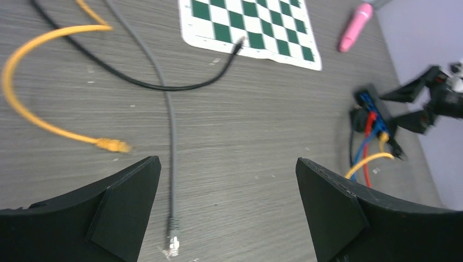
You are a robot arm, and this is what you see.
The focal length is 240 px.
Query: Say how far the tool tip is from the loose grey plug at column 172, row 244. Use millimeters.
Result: Something like 188 millimeters.
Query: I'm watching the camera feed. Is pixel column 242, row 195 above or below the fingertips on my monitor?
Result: Pixel column 242, row 195 appears below the fingertips in the shot.
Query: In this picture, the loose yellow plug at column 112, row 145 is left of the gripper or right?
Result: Left, no doubt.
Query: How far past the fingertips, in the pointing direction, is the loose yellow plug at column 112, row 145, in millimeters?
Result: Around 80 millimeters forward.
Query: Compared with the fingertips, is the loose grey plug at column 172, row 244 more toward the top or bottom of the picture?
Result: The loose grey plug at column 172, row 244 is nearer the bottom of the picture than the fingertips.
